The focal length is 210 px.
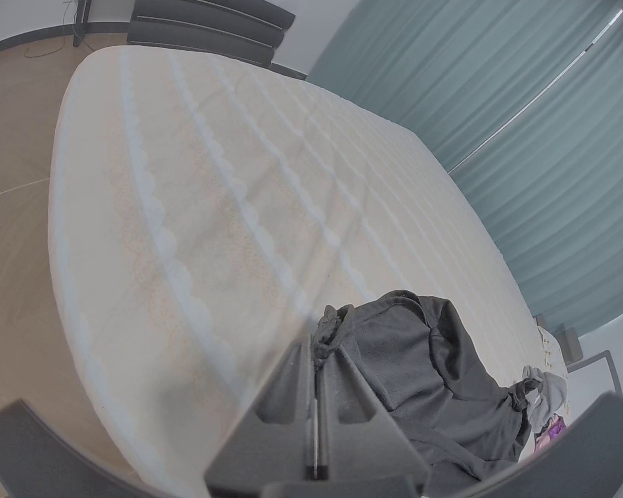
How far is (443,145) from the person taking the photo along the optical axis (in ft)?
4.090

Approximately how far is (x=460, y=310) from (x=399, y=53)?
1.856 metres

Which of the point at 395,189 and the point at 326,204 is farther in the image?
the point at 395,189

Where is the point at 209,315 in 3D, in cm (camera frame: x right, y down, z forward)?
(-6.9, 4.6, 13.3)

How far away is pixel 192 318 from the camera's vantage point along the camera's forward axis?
12.6cm

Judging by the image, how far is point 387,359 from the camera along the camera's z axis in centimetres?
18.5

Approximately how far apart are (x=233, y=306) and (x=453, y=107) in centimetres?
172.6

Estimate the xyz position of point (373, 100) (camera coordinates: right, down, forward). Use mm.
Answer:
(509, -1215, 1460)

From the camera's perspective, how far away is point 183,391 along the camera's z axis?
0.104m

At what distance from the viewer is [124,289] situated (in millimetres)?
109

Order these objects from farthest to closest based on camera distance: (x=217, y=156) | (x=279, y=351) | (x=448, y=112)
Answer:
(x=448, y=112) > (x=217, y=156) > (x=279, y=351)

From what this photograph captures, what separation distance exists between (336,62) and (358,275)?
2.177m

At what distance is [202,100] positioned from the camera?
22.1 cm

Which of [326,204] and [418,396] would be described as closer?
[418,396]

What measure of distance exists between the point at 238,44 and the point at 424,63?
4.679 ft

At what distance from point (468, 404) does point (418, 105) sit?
1.736 m

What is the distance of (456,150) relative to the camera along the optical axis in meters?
1.198

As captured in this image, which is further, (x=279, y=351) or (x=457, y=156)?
(x=457, y=156)

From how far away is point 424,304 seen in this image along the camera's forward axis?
9.63 inches

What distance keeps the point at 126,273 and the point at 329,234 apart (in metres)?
0.188

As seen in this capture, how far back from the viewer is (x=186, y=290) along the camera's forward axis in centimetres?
13.1

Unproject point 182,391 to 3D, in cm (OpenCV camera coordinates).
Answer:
(-7.7, 8.7, 10.3)

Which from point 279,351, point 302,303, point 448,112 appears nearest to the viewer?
point 279,351
